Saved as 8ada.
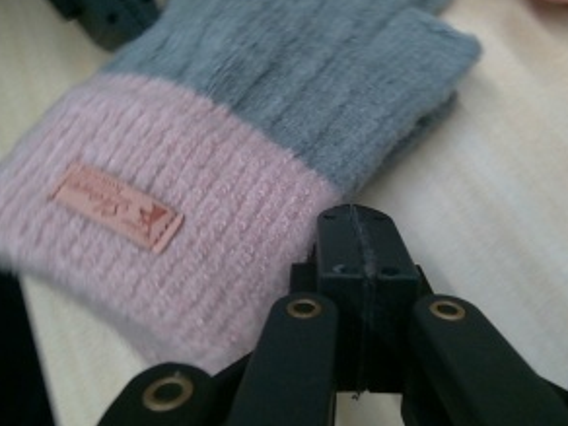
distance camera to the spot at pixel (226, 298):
0.100 meters
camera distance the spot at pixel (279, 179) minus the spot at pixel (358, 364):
0.039 meters
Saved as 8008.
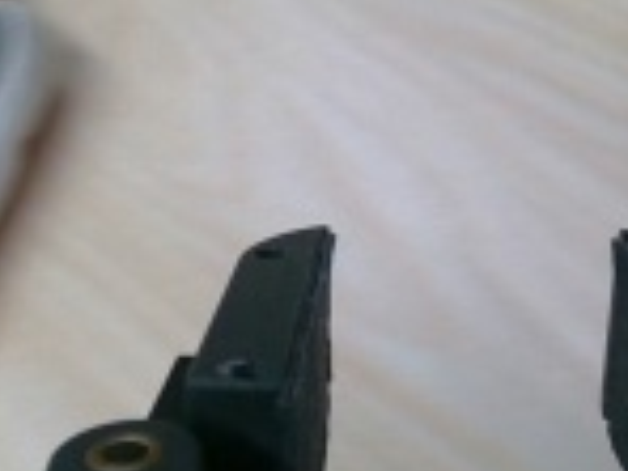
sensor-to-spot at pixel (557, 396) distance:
0.174 meters
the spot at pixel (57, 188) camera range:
0.215 meters
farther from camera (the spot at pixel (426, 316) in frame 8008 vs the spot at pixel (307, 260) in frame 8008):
the spot at pixel (426, 316) in frame 8008
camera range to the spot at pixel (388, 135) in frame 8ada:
0.120 meters
